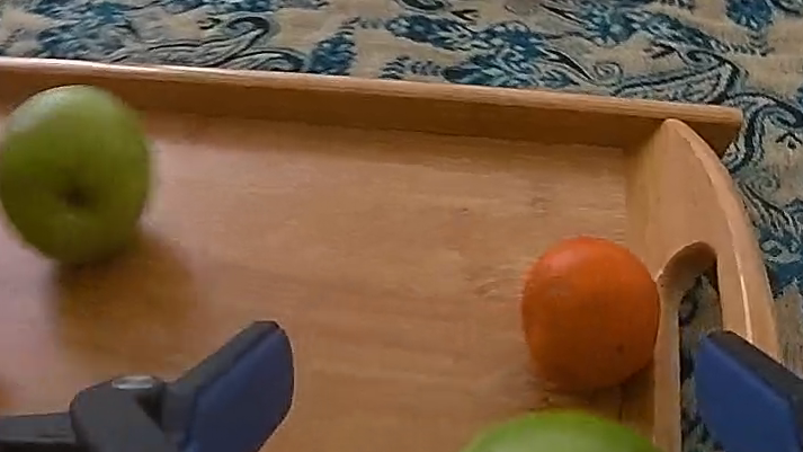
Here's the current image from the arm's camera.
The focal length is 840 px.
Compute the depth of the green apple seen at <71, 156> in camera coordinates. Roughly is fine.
24 centimetres

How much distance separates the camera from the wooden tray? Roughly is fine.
28 centimetres

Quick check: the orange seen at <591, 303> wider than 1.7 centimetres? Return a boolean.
True

